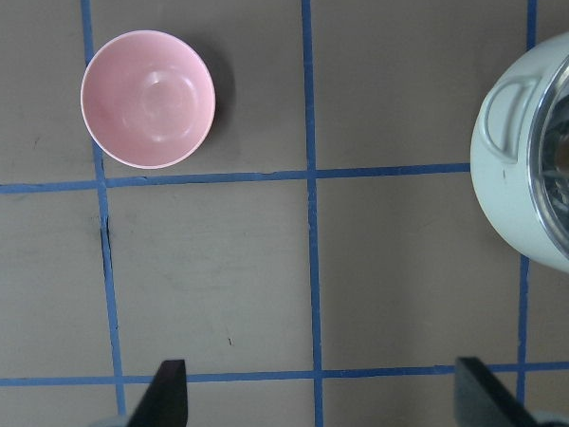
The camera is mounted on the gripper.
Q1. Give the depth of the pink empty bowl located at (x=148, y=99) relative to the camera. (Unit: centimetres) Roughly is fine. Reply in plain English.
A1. From where the picture was taken, the pink empty bowl located at (x=148, y=99) is about 48 cm away.

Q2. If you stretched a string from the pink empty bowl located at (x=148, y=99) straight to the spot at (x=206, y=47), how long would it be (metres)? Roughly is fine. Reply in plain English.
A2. Going straight from the pink empty bowl located at (x=148, y=99) to the spot at (x=206, y=47) covers 0.08 m.

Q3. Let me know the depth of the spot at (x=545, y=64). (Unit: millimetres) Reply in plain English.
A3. The camera is separated from the spot at (x=545, y=64) by 362 mm.

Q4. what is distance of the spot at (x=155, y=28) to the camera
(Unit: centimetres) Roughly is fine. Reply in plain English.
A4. Along the camera's viewing axis, the spot at (x=155, y=28) is 48 cm out.

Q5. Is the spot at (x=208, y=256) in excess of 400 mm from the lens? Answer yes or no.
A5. yes

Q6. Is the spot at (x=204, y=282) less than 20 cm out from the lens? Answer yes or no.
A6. no

